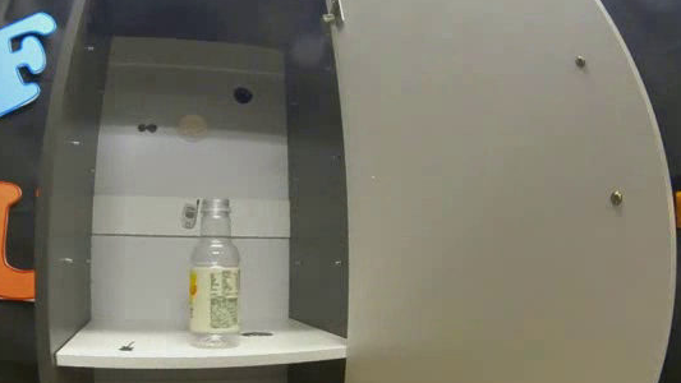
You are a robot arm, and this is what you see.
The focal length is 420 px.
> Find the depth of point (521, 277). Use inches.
10.9 in
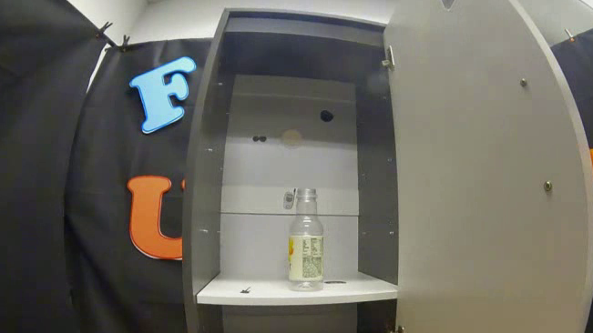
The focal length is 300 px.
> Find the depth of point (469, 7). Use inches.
11.6 in
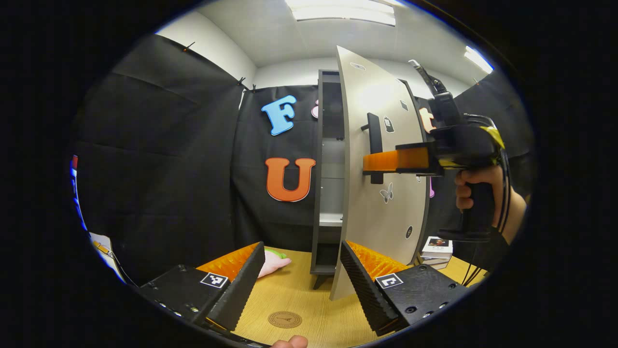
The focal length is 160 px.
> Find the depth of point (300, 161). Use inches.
40.0 in
